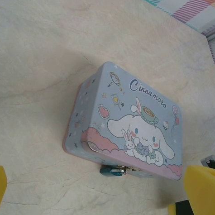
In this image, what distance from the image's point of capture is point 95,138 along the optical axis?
20.2 centimetres

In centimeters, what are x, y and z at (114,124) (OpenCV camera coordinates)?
(0.8, 2.1, 22.5)

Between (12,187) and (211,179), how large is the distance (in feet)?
0.688

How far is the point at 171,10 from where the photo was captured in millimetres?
622

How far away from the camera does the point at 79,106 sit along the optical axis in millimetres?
257

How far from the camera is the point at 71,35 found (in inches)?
12.73

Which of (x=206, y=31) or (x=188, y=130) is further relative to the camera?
(x=206, y=31)

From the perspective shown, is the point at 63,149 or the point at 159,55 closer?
the point at 63,149

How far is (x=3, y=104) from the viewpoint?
0.722 ft

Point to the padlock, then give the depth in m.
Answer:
[113,170], 0.258 m

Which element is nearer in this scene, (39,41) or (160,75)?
(39,41)

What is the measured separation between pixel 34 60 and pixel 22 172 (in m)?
0.162

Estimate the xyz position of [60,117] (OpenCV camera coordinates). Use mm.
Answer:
(-71, 16, 264)

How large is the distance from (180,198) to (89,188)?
22.0 centimetres

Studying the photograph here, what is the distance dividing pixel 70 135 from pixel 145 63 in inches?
11.31

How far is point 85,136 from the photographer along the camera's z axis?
200mm

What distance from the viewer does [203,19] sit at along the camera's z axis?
2.289 ft

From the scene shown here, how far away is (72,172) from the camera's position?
251 mm

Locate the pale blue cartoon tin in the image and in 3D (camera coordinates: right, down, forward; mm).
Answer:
(132, 116), at (34, 12, 248)
